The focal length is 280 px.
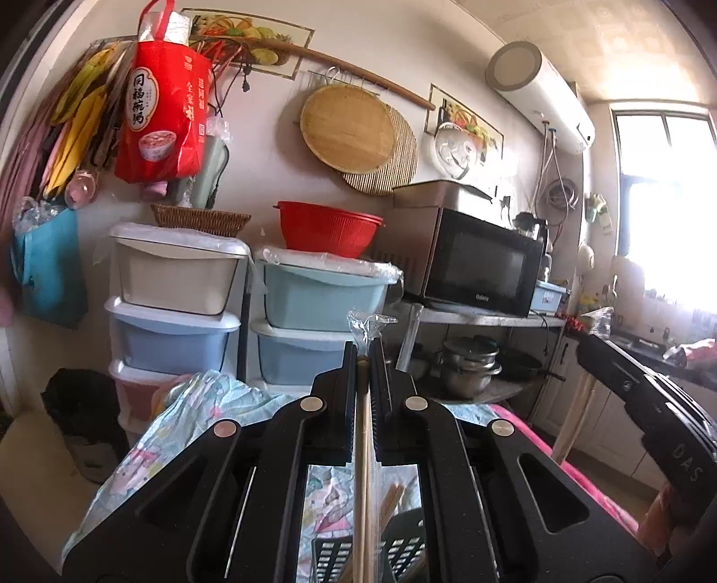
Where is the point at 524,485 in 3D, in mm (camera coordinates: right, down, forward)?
(38, 45, 42)

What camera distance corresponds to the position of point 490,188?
1.295 m

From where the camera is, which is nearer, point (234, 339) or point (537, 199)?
point (234, 339)

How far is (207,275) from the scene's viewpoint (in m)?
0.529

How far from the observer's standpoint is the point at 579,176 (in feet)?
4.437

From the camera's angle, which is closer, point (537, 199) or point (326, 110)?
point (326, 110)

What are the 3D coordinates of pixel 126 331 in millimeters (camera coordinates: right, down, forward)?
(-523, 103, 454)

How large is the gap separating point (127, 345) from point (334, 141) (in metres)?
0.863

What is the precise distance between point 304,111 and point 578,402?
99.3 centimetres

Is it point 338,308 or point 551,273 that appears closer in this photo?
point 338,308

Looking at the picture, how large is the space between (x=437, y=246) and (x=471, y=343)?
557 mm

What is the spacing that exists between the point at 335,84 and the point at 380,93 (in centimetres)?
20.5

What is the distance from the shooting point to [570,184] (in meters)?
1.366

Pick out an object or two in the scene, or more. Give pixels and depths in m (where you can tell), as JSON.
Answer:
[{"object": "red colander", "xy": [327, 229], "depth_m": 0.633}, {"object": "black slotted basket", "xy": [330, 556]}, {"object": "patterned cloth", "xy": [179, 426], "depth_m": 0.338}]

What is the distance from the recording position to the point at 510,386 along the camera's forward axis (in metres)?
1.124

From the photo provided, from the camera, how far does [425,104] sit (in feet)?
3.305

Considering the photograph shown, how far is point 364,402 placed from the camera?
4.02 inches

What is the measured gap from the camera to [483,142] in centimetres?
122.1
